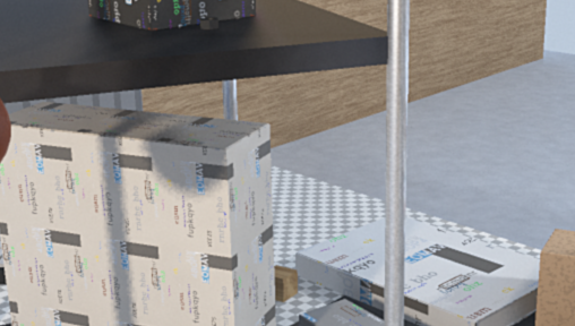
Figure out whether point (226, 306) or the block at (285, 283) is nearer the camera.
point (226, 306)
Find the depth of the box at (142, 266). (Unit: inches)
23.5 inches
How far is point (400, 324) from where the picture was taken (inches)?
21.6 inches
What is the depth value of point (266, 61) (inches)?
19.0 inches
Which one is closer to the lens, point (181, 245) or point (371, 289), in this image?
point (181, 245)
